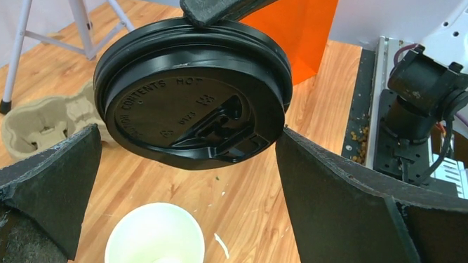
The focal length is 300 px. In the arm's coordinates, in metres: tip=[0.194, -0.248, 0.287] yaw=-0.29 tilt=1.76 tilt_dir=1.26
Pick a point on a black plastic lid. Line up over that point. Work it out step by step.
Black plastic lid: at (193, 83)
Where the gripper would land: (188, 133)
Error right in the picture ≈ 0.005 m
Error up in the picture ≈ -0.012 m (measured parallel to the ground, though from here the point appears above the landing spot)
Picture right, in the arm's axes = (cos(yaw), sin(yaw)) = (cos(-0.29), sin(-0.29)) = (0.958, -0.286)
Picture up, in the arm's axes = (-sin(yaw), cos(yaw)) = (0.286, 0.958)
Move = error right · picture right + error up · picture up = 0.005 · (0.958, -0.286) + (-0.012) · (0.286, 0.958) = (0.001, -0.013) m
Target = tip + move = (0.194, -0.248) + (0.001, -0.013) = (0.195, -0.261) m
Distance to move = √(0.001² + (-0.013)²) = 0.013 m
Lined up to begin with (within 0.02 m)? 0.013 < 0.02, so yes
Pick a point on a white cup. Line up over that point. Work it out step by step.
White cup: at (156, 236)
Where the gripper would land: (188, 133)
Error right in the picture ≈ -0.048 m
Error up in the picture ≈ 0.048 m (measured parallel to the ground, though from here the point appears below the landing spot)
Picture right, in the arm's axes = (cos(yaw), sin(yaw)) = (cos(-0.29), sin(-0.29)) = (0.958, -0.286)
Picture up, in the arm's axes = (-sin(yaw), cos(yaw)) = (0.286, 0.958)
Move = error right · picture right + error up · picture up = -0.048 · (0.958, -0.286) + 0.048 · (0.286, 0.958) = (-0.032, 0.060) m
Target = tip + move = (0.194, -0.248) + (-0.032, 0.060) = (0.162, -0.188) m
Distance to move = √((-0.032)² + 0.060²) = 0.068 m
Lined up to begin with (within 0.02 m)? 0.068 ≥ 0.02, so no
